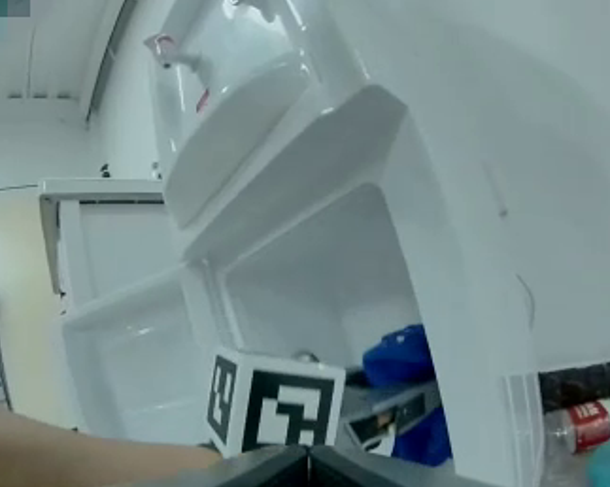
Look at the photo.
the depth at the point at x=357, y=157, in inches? Roughly 7.8 in.
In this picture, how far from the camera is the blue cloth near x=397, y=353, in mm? Roughly 221 mm.
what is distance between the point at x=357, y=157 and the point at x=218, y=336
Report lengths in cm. Roughly 25.1 cm.
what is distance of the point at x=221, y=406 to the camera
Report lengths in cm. Roughly 15.6 cm.
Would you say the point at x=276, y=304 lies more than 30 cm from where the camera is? Yes.
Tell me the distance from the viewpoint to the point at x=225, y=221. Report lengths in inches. Roughly 10.5 in.
